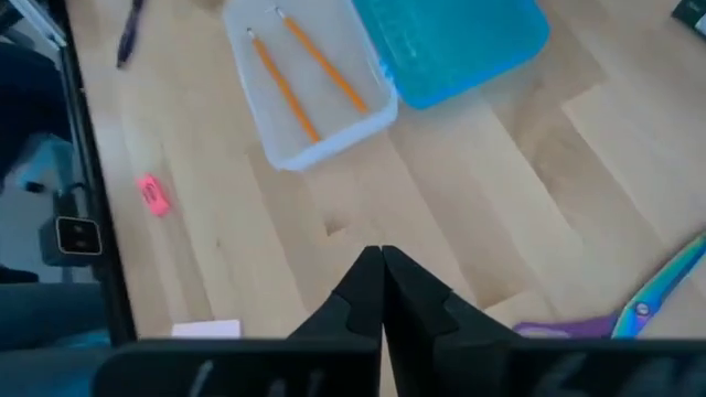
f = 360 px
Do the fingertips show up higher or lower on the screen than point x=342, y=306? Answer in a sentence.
The fingertips are higher in the photo.
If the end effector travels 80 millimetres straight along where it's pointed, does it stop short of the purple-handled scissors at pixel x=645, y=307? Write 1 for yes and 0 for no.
1
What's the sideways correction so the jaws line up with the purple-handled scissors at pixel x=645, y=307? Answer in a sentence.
To line the gripper up with the purple-handled scissors at pixel x=645, y=307, it needs to move 0.194 metres to the right.
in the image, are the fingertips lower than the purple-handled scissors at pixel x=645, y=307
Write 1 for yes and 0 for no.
0.
